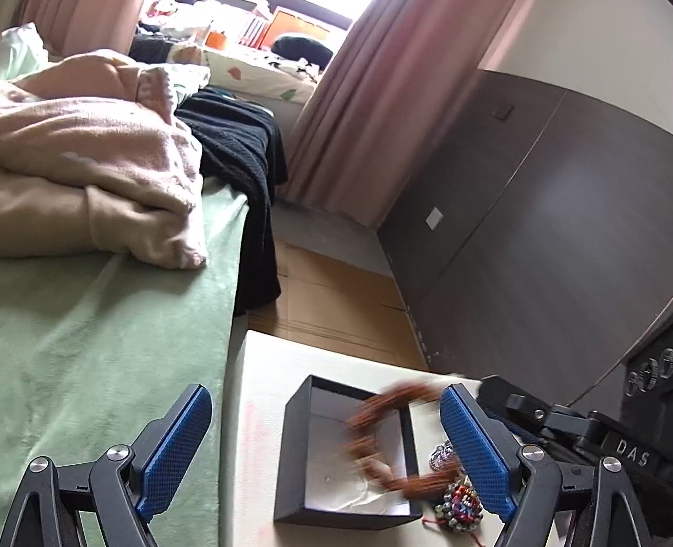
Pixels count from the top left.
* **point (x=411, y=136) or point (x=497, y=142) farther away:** point (x=411, y=136)
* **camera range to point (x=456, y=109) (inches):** 54
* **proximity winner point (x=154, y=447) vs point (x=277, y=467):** point (x=154, y=447)
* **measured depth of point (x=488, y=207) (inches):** 43
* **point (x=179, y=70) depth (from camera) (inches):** 37
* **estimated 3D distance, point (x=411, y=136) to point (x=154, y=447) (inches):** 64
